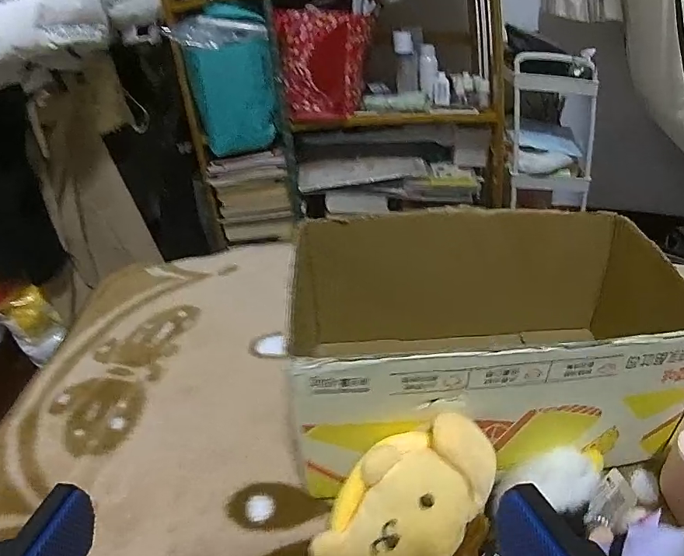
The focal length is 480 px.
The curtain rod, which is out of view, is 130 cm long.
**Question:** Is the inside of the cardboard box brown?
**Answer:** Yes, the inside of the box is brown.

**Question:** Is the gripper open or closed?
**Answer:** The gripper is open, with its two fingers wide apart.

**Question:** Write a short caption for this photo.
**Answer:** An open cardboard box and some soft toys sit on a patterned tan blanket in a cluttered room.

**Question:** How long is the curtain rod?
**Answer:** 130 cm

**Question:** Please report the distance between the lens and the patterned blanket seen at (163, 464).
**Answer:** 11.6 inches.

